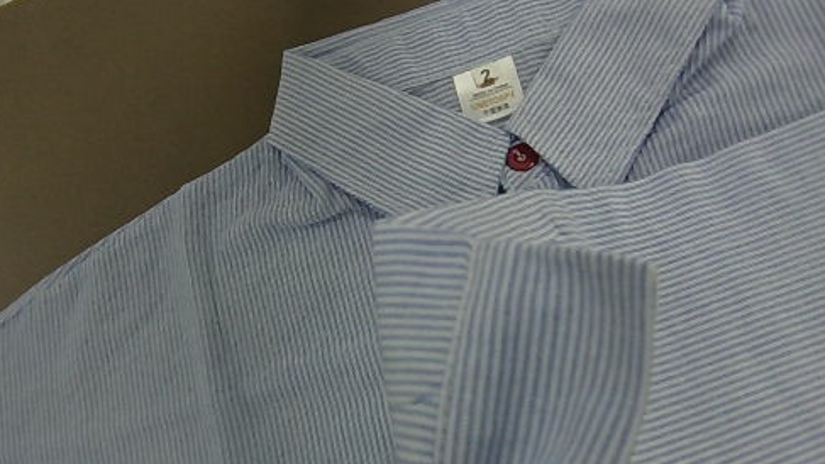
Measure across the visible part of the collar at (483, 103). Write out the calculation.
True span ≈ 16.5 cm
Endpoints: (316, 168), (711, 16)
Span in the image = sqrt((711 - 316)^2 + (168 - 16)^2) = 423 px
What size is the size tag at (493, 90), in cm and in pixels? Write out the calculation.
True span ≈ 2.5 cm
Endpoints: (460, 102), (519, 82)
Span in the image = sqrt((519 - 460)^2 + (102 - 82)^2) = 62 px
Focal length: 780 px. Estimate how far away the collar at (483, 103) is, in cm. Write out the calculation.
Distance from the camera = focal length * true span / span in the image = 780 * 16.5 / 423 = 30.4 cm
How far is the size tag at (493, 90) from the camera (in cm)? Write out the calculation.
Distance from the camera = focal length * true span / span in the image = 780 * 2.5 / 62 = 31.5 cm
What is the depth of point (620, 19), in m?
0.31
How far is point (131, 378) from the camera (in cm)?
32.8
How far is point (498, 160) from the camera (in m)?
0.31
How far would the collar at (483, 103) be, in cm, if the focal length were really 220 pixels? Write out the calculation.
Distance from the camera = focal length * true span / span in the image = 220 * 16.5 / 423 = 8.6 cm
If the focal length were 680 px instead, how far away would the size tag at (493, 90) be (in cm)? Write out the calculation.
Distance from the camera = focal length * true span / span in the image = 680 * 2.5 / 62 = 27.4 cm
